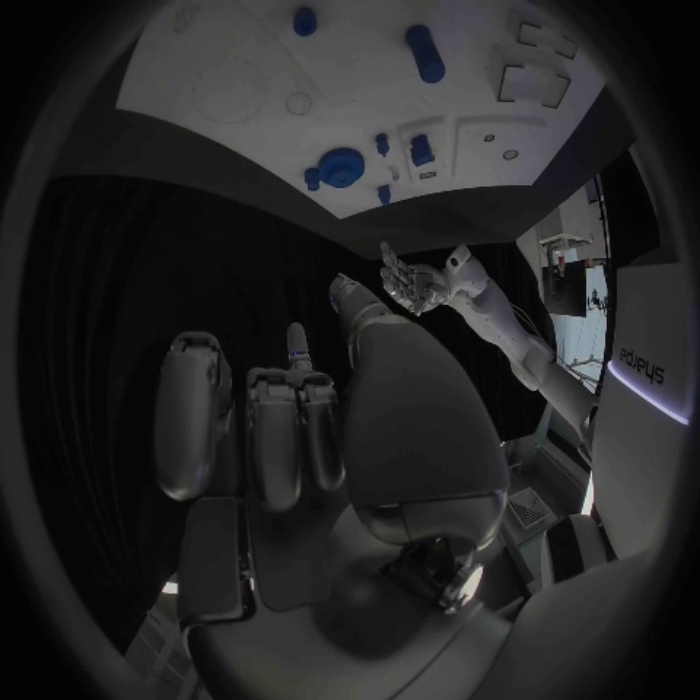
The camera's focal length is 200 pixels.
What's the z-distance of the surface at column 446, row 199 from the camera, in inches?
Around 12.5 in.
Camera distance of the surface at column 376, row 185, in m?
Around 0.276 m.
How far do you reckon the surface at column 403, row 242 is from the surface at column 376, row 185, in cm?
Around 36.0 cm.
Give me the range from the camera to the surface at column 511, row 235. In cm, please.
Around 46.6 cm.
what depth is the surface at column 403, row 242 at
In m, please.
Around 0.600 m.
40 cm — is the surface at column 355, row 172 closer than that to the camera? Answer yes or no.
Yes.
